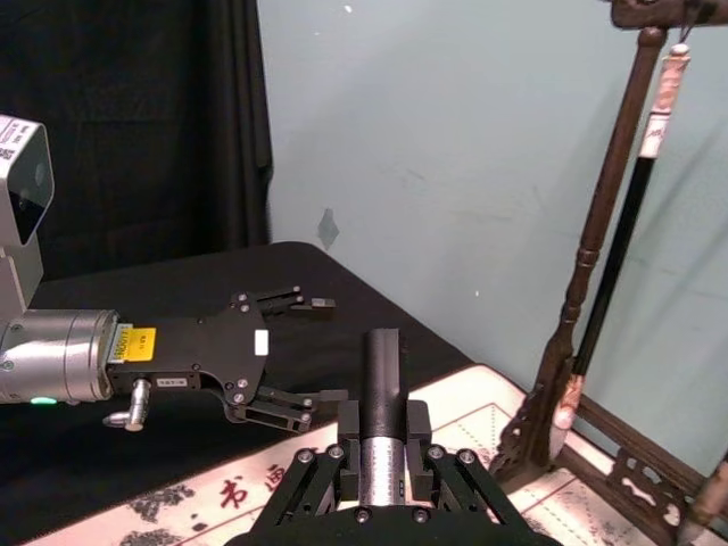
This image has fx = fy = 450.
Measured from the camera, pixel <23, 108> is 29.3 in away.
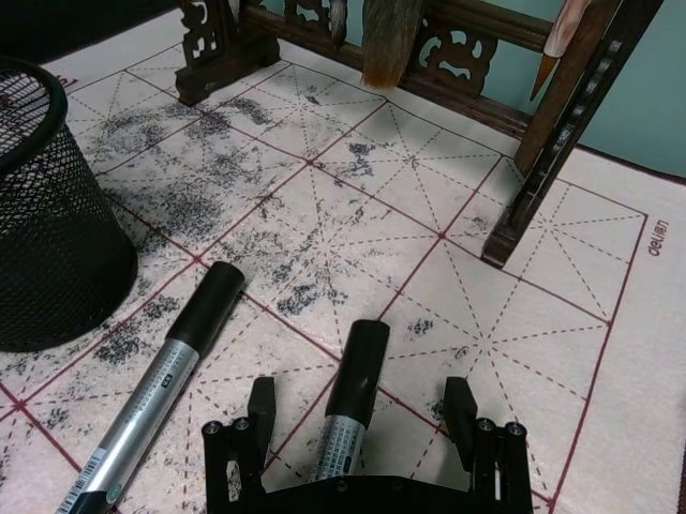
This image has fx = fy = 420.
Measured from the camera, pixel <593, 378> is 7.8 in away.
